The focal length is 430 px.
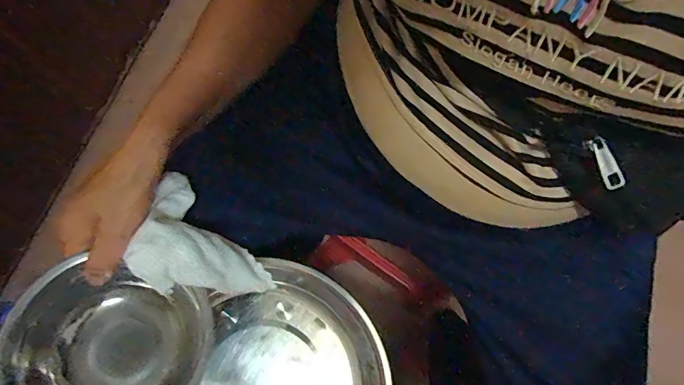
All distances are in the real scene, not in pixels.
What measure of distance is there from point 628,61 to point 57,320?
1.389ft

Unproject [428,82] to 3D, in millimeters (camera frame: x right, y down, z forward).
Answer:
(63, -81, 315)

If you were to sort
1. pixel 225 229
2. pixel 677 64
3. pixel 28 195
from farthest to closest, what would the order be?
pixel 28 195, pixel 225 229, pixel 677 64

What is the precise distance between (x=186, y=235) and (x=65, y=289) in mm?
107

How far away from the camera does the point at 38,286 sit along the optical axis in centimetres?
33.1

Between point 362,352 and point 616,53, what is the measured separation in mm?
353

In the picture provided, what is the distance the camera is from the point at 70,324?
1.141 ft

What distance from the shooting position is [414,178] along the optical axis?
1.147 feet

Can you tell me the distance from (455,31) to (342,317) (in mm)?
313

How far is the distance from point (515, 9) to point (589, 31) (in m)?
0.037

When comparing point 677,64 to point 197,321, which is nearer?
point 677,64

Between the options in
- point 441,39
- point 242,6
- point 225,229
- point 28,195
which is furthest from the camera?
point 28,195

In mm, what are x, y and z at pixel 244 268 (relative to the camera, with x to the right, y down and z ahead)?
(-87, 68, 382)

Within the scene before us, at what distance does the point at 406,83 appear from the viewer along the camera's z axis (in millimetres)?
321

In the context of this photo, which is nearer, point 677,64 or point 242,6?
point 677,64

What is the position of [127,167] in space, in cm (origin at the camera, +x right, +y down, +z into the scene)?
(-16.9, -1.9, 33.6)

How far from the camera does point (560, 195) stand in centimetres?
32.3

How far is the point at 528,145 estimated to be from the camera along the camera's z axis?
0.995 feet

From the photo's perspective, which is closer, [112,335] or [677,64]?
[677,64]

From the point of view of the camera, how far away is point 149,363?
0.360 metres

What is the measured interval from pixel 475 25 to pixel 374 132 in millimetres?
127

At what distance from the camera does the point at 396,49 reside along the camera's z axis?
12.80 inches

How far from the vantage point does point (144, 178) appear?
0.343m
